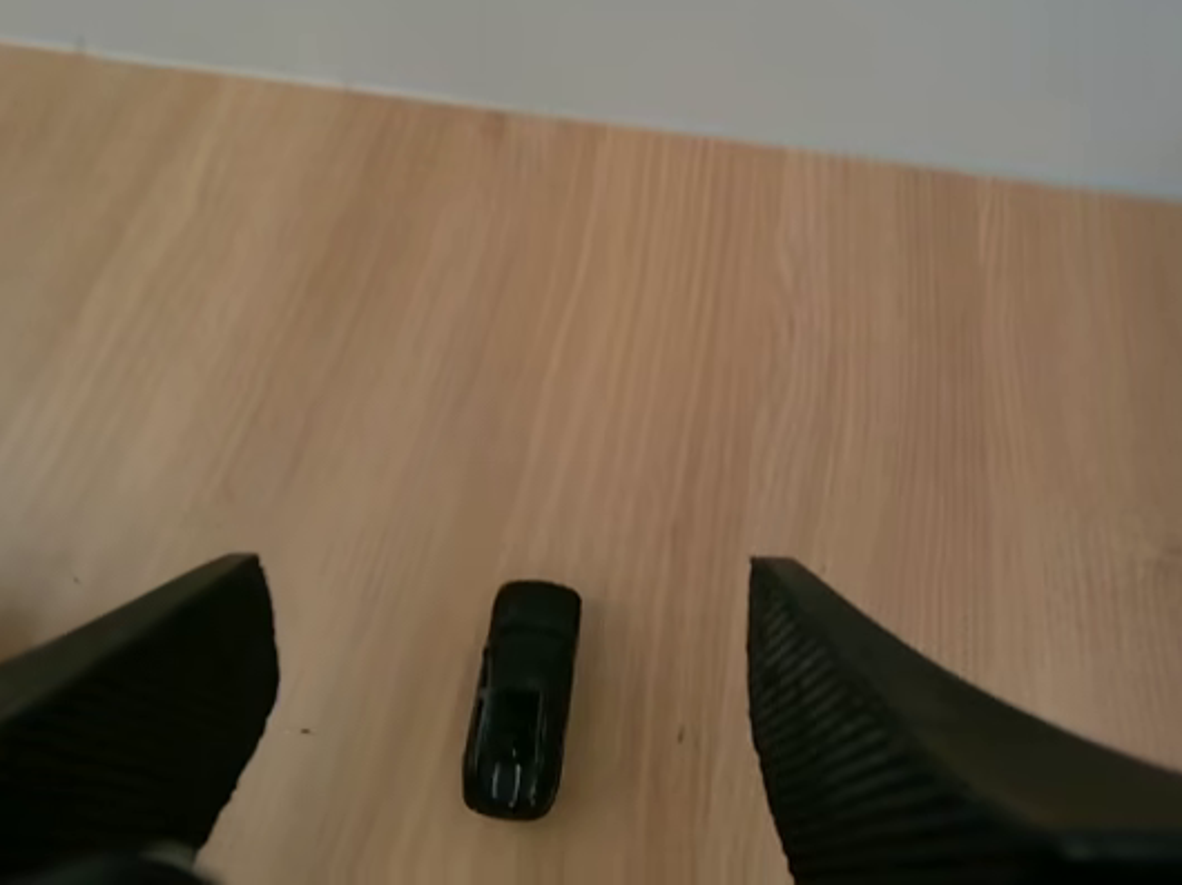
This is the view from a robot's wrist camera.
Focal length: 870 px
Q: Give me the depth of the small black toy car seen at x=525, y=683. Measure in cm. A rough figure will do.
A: 25cm.
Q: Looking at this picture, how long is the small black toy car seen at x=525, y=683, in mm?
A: 65mm.
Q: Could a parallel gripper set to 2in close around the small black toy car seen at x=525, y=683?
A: Yes.
